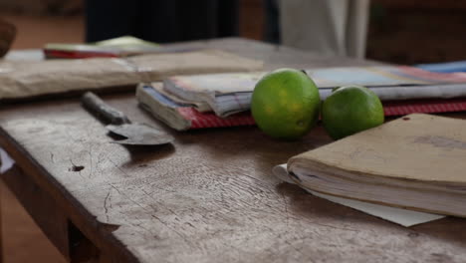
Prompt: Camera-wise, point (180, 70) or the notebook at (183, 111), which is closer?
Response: notebook at (183, 111)

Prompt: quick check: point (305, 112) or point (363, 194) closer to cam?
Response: point (363, 194)

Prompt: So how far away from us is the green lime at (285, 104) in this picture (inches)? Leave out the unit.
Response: 38.9

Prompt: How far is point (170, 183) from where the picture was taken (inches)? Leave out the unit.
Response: 35.4

